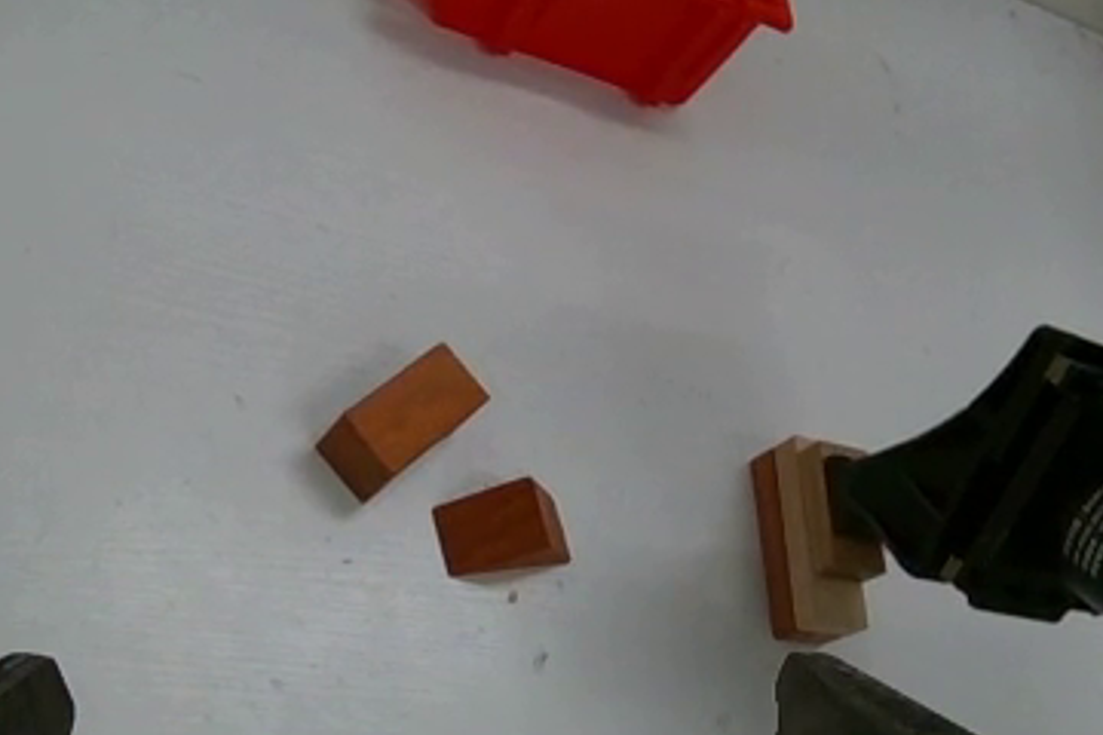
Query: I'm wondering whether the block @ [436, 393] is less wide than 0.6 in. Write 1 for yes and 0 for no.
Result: 0
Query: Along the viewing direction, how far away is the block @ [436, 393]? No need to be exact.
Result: Approx. 18 in
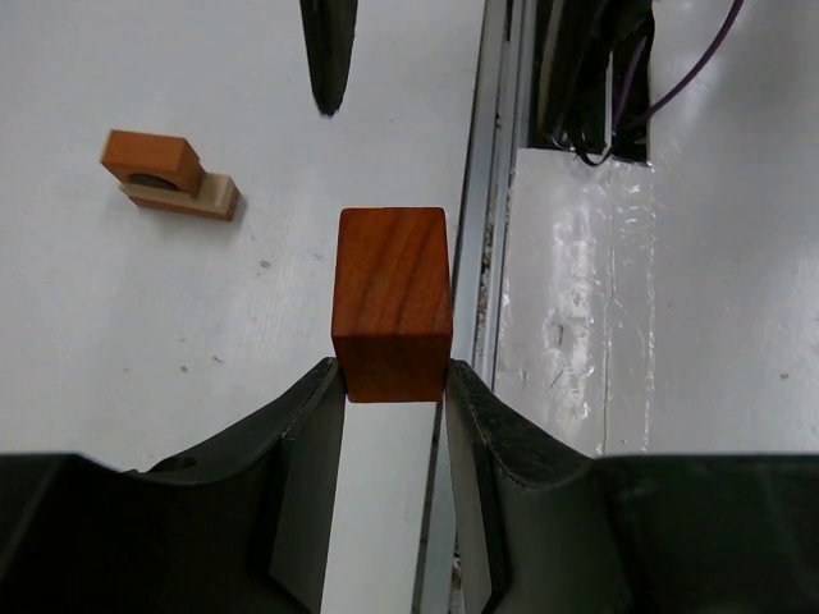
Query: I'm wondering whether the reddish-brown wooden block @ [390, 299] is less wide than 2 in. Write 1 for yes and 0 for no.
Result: 1
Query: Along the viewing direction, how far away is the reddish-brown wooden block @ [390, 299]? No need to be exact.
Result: Approx. 5 in
